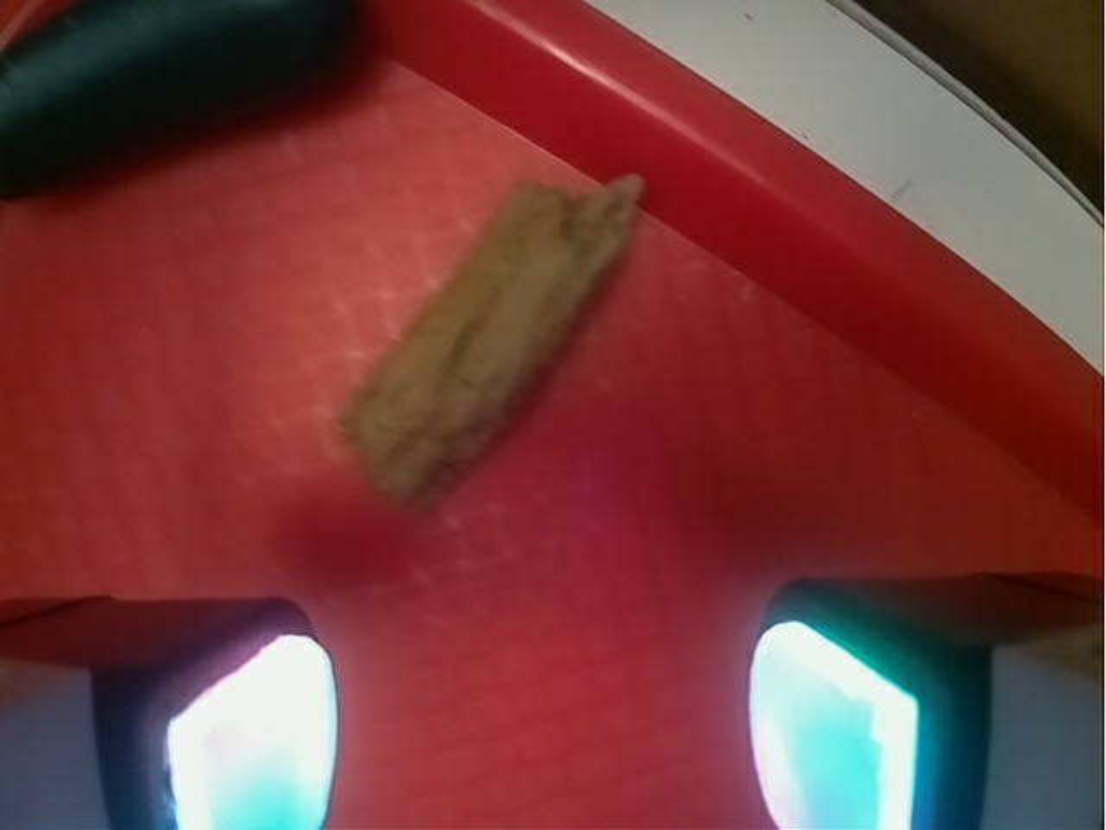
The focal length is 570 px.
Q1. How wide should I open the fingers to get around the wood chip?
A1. 0.8 inches.

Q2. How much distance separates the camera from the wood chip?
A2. 3.6 inches.

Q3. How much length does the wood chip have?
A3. 2.5 inches.

